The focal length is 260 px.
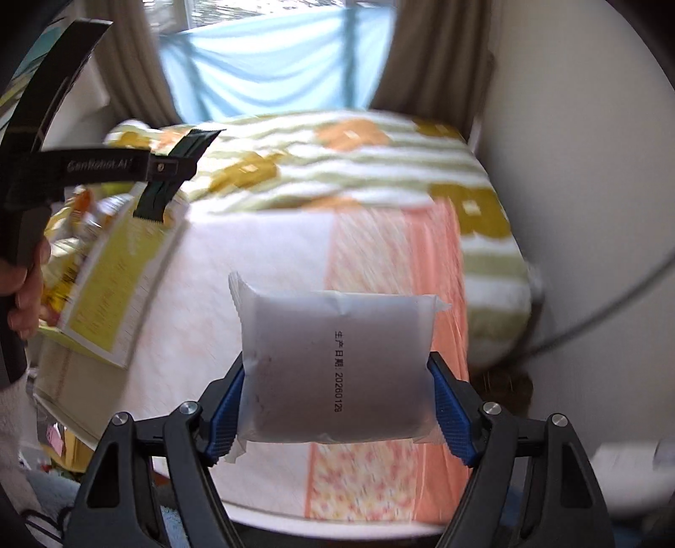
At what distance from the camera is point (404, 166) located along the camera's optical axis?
2.555ft

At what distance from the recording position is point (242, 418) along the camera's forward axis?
0.091m

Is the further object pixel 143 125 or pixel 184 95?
pixel 184 95

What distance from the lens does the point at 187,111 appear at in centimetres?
118.1

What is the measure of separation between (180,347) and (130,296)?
0.101 meters

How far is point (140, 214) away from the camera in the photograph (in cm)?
15.3

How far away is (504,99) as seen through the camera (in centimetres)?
71.5

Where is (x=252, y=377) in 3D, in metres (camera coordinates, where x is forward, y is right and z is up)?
(0.095, -0.034, -0.036)

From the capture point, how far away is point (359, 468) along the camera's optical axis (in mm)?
214

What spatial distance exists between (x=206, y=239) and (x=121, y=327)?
197 millimetres

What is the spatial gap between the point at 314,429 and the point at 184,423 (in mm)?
53

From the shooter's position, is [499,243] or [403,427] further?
[499,243]

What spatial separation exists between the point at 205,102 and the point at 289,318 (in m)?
1.789

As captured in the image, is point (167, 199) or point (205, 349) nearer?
point (167, 199)

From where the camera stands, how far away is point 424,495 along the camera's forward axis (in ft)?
0.578

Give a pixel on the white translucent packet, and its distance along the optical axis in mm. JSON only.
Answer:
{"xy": [336, 371], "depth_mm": 98}

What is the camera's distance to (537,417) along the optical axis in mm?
541

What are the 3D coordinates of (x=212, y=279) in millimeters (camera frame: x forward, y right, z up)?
(335, -175, 12)
